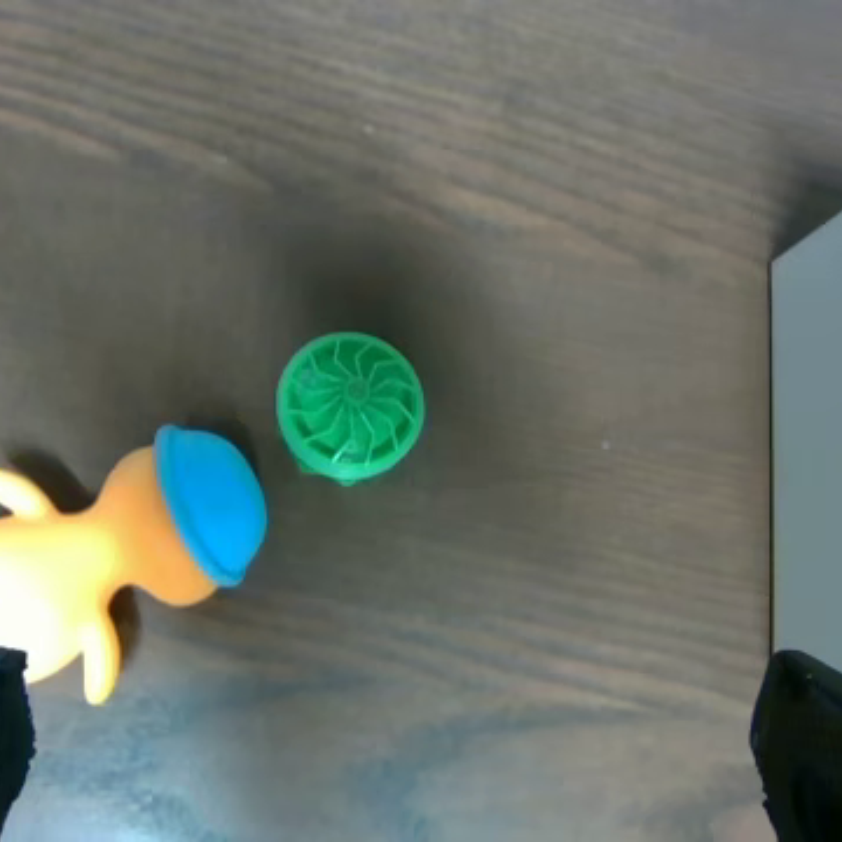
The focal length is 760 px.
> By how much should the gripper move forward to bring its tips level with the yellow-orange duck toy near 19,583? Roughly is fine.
100 millimetres
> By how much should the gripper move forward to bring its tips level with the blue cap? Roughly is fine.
128 millimetres
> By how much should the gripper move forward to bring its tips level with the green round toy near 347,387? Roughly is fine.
171 millimetres
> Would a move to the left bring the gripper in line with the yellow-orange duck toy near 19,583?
Yes
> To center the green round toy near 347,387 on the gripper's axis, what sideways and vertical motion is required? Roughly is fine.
Left by 11 millimetres and down by 33 millimetres
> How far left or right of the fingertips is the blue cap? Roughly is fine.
Left by 52 millimetres
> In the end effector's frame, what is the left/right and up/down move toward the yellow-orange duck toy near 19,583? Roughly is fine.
Left by 101 millimetres and down by 62 millimetres
